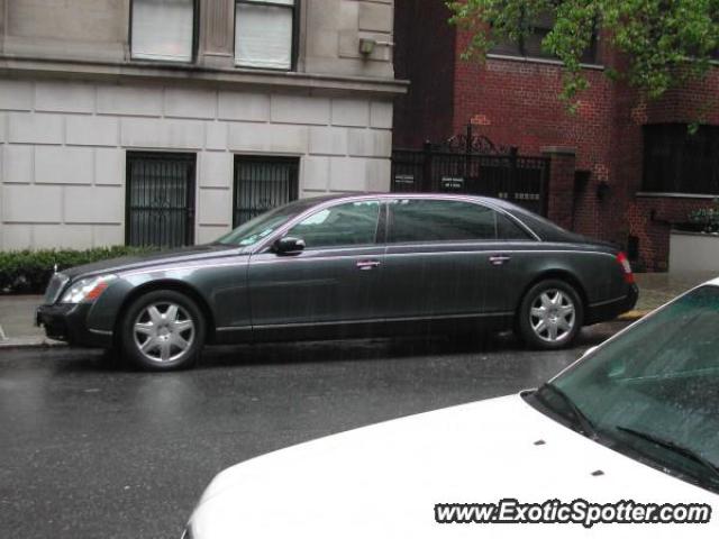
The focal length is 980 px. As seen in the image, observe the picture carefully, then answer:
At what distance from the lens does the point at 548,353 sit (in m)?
10.2

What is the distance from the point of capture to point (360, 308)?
9578mm

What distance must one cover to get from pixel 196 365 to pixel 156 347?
461 mm

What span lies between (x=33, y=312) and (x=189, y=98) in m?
5.10

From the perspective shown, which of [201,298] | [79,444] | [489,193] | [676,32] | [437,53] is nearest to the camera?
[79,444]

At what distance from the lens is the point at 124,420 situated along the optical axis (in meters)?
7.13

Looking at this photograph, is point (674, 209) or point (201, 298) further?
point (674, 209)

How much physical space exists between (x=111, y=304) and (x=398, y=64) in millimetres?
15336

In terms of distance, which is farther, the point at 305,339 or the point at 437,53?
the point at 437,53

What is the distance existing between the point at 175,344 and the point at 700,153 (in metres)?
16.5

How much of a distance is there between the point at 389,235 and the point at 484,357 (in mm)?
1597

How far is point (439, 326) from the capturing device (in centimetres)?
989

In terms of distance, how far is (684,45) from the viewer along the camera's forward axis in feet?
48.5

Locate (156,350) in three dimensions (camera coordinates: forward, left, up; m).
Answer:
(9.06, 1.87, -0.75)

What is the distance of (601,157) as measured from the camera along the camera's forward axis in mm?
22922

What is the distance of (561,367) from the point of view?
31.0ft

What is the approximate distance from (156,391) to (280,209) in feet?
8.72

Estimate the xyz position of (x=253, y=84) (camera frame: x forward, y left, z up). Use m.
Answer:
(16.47, 1.78, 3.10)

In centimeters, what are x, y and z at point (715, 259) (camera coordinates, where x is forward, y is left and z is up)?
(1992, -722, 19)

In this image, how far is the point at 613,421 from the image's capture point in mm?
3010

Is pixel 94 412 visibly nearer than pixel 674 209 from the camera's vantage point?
Yes

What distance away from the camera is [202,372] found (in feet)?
30.0

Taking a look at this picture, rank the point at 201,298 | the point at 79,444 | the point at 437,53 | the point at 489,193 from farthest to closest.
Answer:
the point at 437,53
the point at 489,193
the point at 201,298
the point at 79,444
